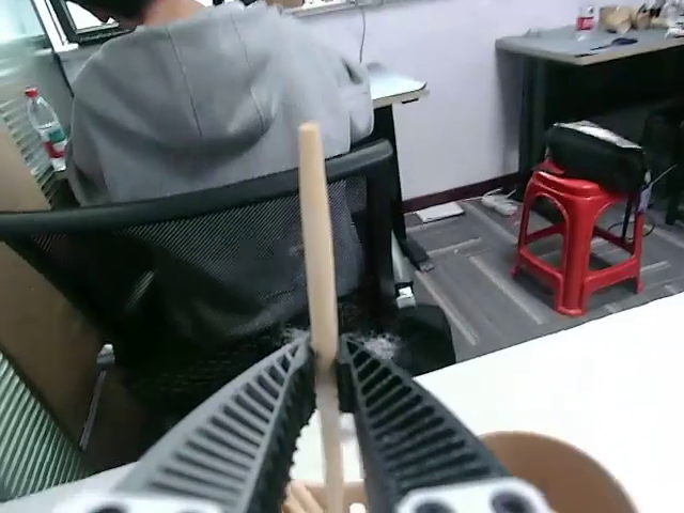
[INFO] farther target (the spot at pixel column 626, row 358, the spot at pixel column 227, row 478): spot at pixel column 626, row 358
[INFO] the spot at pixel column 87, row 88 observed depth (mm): 729
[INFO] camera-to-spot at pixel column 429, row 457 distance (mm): 87
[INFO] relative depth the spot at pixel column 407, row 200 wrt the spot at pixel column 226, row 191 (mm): 1733
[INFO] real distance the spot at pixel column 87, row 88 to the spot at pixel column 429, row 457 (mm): 809
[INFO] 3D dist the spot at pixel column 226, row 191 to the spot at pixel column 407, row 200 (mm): 1801
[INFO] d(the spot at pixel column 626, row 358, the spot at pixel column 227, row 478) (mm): 456
